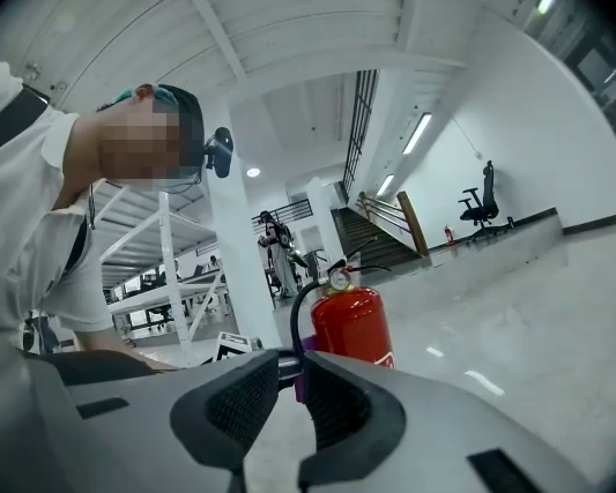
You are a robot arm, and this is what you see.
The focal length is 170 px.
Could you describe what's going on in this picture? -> A gripper with two dark, textured jaws is in front of a red fire extinguisher in a bright, white-walled indoor space. A person in a white shirt wearing head-mounted gear leans in from the left, with their face blurred out. Behind them are white metal racks, a staircase with railings and an office chair by the wall.
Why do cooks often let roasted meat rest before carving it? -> Resting helps the meat hold on to more of its juices when it's cut.
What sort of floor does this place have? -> A shiny, pale floor
How much distance separates the camera from the point at (366, 147)? Roughly is fine. -> That's 3.5 metres.
Would the point at (279, 125) be more than 3 metres from the camera in this shot? Reply YES or NO. -> YES
More than 2 metres between the camera and the white pillar at (237, 258)? Reply YES or NO. -> NO
8.9 metres — is the point at (362, 159) closer than that to the camera? Reply YES or NO. -> YES
